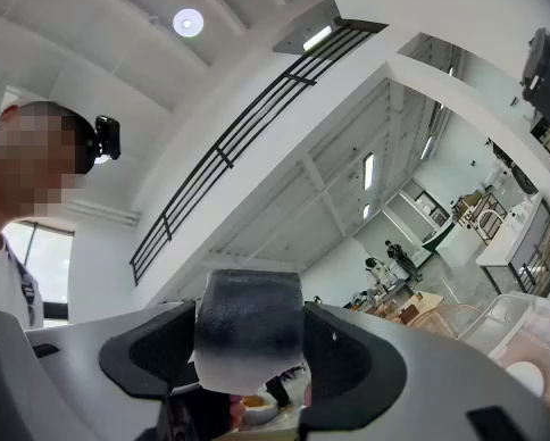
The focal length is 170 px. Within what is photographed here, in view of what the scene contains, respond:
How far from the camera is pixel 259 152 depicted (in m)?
1.741

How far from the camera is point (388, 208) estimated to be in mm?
6194

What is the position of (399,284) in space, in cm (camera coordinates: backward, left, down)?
(-302.6, -251.2, 124.9)

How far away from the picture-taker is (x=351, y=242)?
6397mm

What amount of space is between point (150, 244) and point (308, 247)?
4.145 m

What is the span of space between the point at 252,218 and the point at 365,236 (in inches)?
211.65

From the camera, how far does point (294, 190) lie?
249.7cm

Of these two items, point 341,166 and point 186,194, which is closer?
point 186,194

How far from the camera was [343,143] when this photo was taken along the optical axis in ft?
7.866

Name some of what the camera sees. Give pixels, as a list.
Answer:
- plate (526, 379)

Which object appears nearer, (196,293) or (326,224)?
(196,293)

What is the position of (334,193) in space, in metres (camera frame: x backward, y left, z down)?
(-3.430, -1.207, -0.532)

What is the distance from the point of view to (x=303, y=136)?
155.6 centimetres

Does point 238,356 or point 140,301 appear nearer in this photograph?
point 238,356

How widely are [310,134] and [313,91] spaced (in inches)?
23.71

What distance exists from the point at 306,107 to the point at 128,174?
4413 mm

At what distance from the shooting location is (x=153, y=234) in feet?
8.693

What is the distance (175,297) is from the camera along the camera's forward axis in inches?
111.43
